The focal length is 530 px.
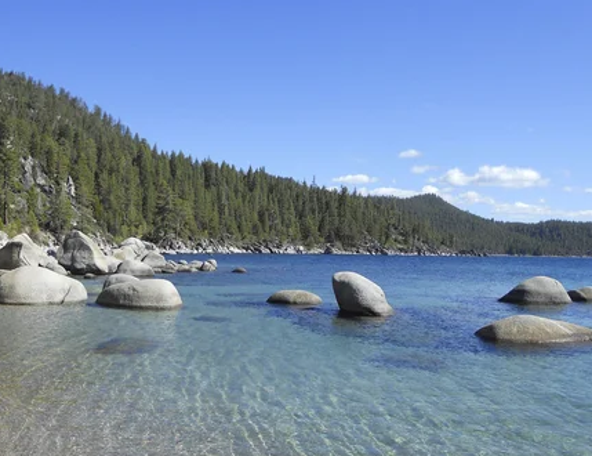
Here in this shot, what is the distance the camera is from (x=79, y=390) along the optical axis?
10.7 metres

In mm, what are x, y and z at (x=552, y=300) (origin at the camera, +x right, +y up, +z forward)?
(14928, -4258, 31611)

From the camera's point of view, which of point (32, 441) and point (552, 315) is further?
point (552, 315)

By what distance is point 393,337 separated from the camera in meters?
18.7

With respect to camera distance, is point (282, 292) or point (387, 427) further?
point (282, 292)

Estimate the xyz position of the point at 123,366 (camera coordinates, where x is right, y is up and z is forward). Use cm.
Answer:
(-429, -345, 1288)

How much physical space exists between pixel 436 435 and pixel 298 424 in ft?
7.70

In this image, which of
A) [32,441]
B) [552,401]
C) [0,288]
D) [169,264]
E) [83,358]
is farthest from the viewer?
[169,264]

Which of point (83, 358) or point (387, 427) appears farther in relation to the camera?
point (83, 358)

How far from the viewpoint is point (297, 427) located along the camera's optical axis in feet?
30.1

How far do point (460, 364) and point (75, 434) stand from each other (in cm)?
1033

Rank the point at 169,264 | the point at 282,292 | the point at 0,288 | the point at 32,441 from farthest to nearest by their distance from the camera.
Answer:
the point at 169,264 → the point at 282,292 → the point at 0,288 → the point at 32,441

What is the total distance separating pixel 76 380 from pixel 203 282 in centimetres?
2936

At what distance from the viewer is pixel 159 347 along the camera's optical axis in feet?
50.2

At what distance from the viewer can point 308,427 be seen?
9.19 metres

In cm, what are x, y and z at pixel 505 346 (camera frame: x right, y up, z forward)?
(679, -385, 1751)

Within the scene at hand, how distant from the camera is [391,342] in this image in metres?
17.9

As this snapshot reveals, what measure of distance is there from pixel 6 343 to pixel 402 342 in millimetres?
12376

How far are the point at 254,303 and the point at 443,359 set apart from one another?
14339 mm

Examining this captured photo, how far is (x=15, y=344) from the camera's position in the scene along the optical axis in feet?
48.5

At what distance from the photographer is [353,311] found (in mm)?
23751

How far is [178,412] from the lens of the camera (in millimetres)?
9677

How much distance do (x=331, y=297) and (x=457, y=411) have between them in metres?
21.2
